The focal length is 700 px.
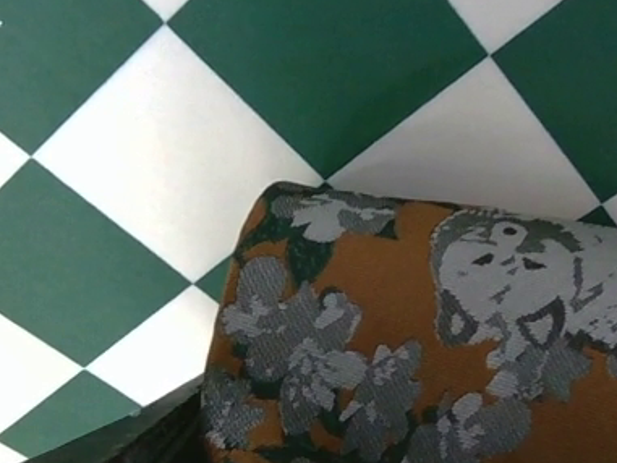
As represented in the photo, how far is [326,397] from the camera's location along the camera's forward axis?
9.8 centimetres

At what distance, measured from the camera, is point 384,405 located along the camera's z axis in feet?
0.32

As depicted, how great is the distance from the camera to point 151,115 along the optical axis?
0.421ft

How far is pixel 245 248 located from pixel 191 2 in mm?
40

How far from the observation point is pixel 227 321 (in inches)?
4.12

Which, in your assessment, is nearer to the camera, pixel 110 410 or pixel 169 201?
pixel 169 201

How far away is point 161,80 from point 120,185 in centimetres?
2.3

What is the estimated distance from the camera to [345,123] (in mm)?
125

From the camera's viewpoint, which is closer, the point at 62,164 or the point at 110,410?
the point at 62,164

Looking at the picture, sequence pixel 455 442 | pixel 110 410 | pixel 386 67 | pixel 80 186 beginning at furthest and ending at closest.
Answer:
pixel 110 410 > pixel 80 186 > pixel 386 67 > pixel 455 442

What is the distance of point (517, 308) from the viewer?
0.311 feet

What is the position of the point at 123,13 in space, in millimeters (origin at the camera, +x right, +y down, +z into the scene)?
(-28, -34, 119)

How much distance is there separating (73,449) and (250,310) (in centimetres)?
3.0

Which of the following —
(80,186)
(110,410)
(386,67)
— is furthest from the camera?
(110,410)

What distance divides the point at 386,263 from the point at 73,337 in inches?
3.39

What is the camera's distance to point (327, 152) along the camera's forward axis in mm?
128

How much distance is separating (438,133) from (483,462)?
5.8 cm

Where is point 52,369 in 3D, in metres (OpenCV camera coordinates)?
(-0.056, 0.031, 0.166)

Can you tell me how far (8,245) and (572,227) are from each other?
0.352ft

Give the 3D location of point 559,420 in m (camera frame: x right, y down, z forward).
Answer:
(0.034, 0.026, 0.090)

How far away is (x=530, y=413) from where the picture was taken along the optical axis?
0.09 meters

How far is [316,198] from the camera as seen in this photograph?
0.12 meters
